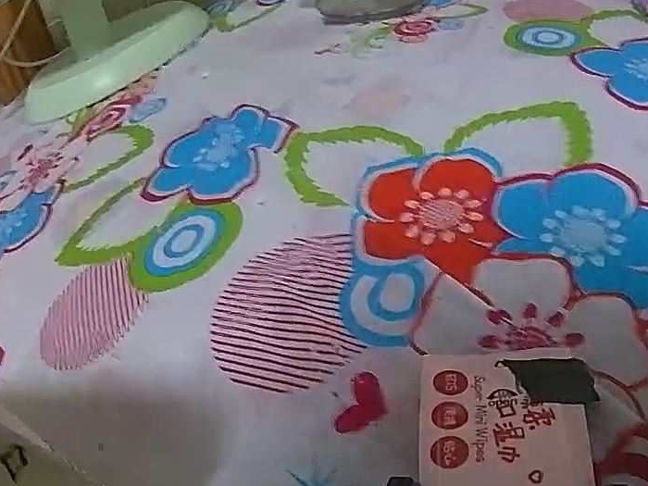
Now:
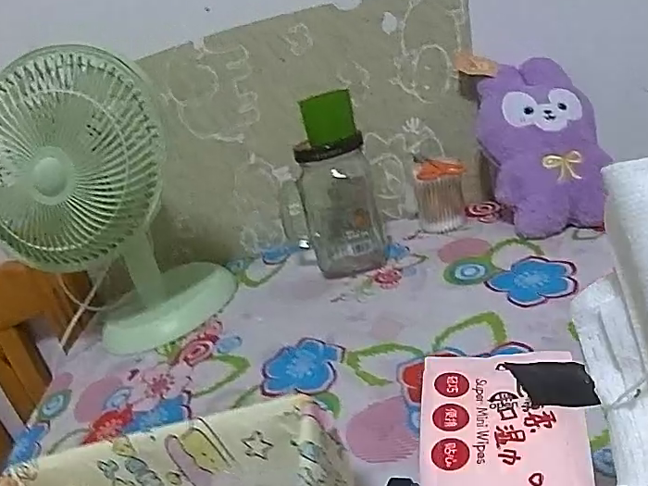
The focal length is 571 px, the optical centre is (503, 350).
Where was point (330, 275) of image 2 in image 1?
[332, 19]
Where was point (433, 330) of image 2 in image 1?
[459, 116]
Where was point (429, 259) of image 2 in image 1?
[487, 13]
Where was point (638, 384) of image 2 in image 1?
moved
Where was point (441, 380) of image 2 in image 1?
moved
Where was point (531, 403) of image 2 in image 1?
moved
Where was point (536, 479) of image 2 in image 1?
moved
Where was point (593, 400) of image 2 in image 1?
moved
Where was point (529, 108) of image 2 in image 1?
out of view
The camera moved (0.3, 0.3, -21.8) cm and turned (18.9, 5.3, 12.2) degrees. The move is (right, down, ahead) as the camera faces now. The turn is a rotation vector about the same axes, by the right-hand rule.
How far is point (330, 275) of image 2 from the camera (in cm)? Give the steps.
Match in image 1: (332, 19)
Lens distortion: too large to triangulate
Depth: about 57.1 cm
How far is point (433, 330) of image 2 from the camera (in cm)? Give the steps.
Match in image 1: (459, 116)
Lens distortion: too large to triangulate
Depth: about 46.7 cm
